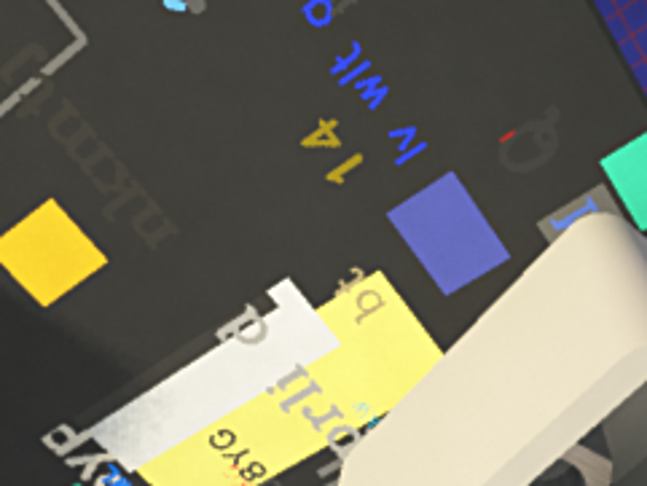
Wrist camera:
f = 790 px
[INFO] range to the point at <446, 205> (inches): 9.0
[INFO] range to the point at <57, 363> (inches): 10.6
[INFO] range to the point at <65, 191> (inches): 9.7
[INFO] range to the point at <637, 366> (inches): 6.1
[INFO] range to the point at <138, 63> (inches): 9.0
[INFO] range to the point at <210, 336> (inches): 10.1
